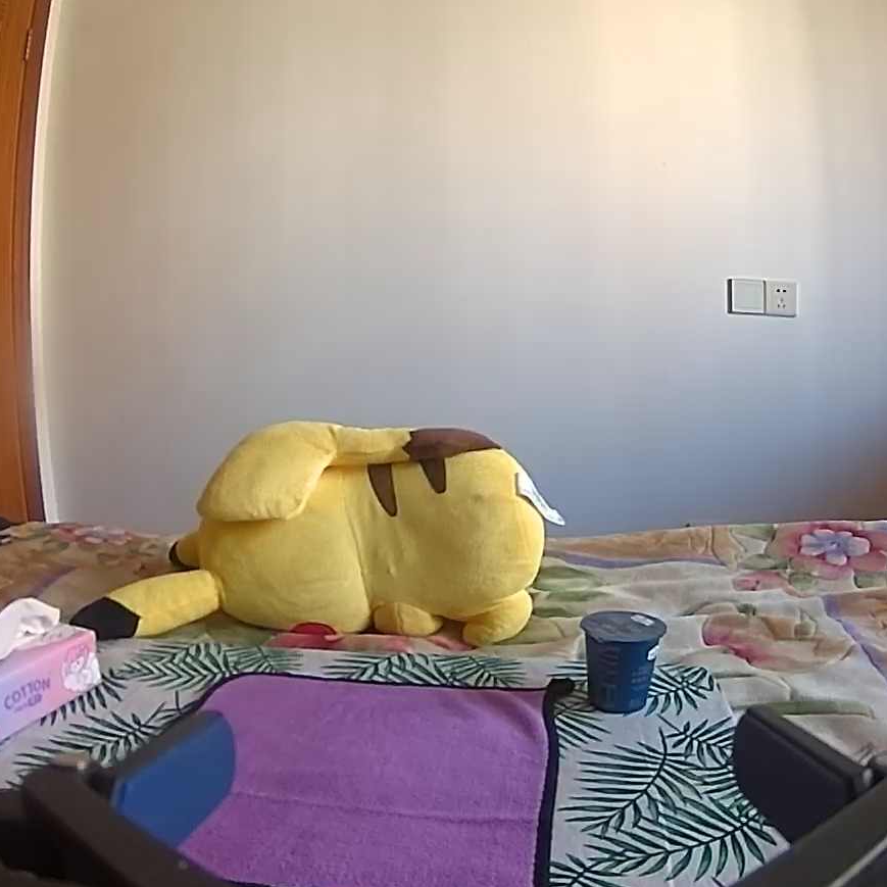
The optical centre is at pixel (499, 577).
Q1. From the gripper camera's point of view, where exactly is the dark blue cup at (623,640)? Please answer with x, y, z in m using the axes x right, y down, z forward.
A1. (0.103, 0.077, 0.564)

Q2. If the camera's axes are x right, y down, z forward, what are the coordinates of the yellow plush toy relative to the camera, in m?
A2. (-0.143, -0.010, 0.783)

